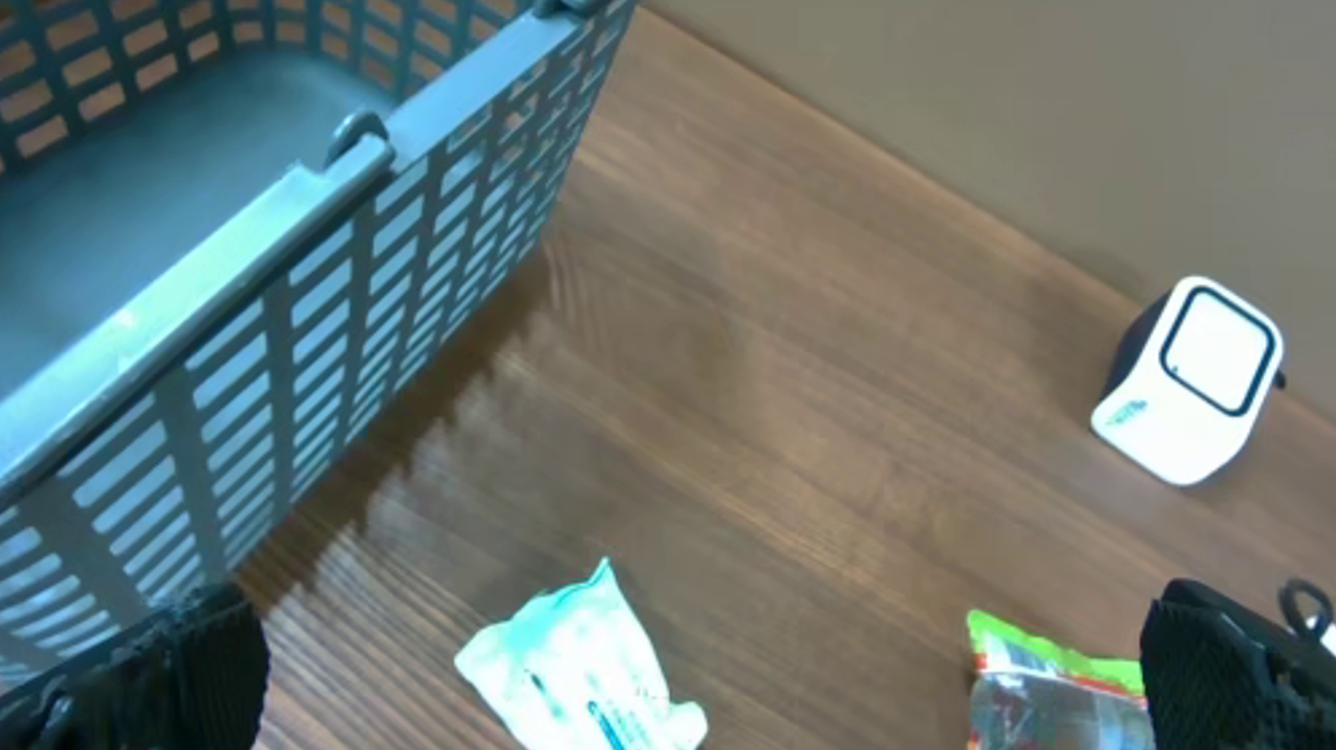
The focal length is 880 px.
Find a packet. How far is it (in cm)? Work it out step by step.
Pixel: (560, 668)
Edges: (529, 749), (659, 668)
Size in pixels = sqrt((659 - 529)^2 + (749 - 668)^2) = 153 px
True size ≈ 6.8 cm
Distance = focal length * true size / size in pixels = 880 * 6.8 / 153 = 39.1 cm
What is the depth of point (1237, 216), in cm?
65.6
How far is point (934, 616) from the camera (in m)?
0.508
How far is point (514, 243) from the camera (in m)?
0.462
